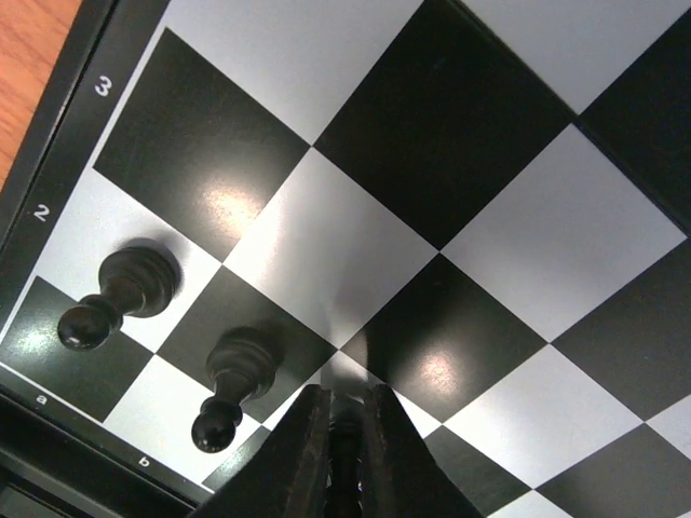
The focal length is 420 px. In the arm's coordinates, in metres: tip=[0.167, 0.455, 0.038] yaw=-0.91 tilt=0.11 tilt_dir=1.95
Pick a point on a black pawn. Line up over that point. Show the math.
Black pawn: pixel (137, 280)
Where the gripper would land: (352, 395)
Error right in the image ≈ -0.042 m
Error up in the image ≈ 0.032 m
Image right, in the arm's axes = (cos(yaw), sin(yaw)) = (cos(-0.91), sin(-0.91)) = (0.614, -0.790)
Image up, in the arm's axes = (-sin(yaw), cos(yaw)) = (0.790, 0.614)
Move = error right · image right + error up · image up = -0.042 · (0.614, -0.790) + 0.032 · (0.790, 0.614) = (-0.001, 0.053) m
Target = tip + move = (0.167, 0.455) + (-0.001, 0.053) = (0.166, 0.508) m
Length of the move = √((-0.001)² + 0.053²) = 0.053 m
Lined up to begin with (within 0.02 m)? 0.053 ≥ 0.02, so no
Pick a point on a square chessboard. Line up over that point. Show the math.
Square chessboard: pixel (439, 188)
Where the gripper would land: (352, 395)
Error right in the image ≈ 0.015 m
Error up in the image ≈ 0.050 m
Image right, in the arm's axes = (cos(yaw), sin(yaw)) = (cos(-0.91), sin(-0.91)) = (0.614, -0.790)
Image up, in the arm's axes = (-sin(yaw), cos(yaw)) = (0.790, 0.614)
Move = error right · image right + error up · image up = 0.015 · (0.614, -0.790) + 0.050 · (0.790, 0.614) = (0.049, 0.019) m
Target = tip + move = (0.167, 0.455) + (0.049, 0.019) = (0.216, 0.474) m
Length of the move = √(0.049² + 0.019²) = 0.053 m
Lined up to begin with (within 0.02 m)? 0.053 ≥ 0.02, so no
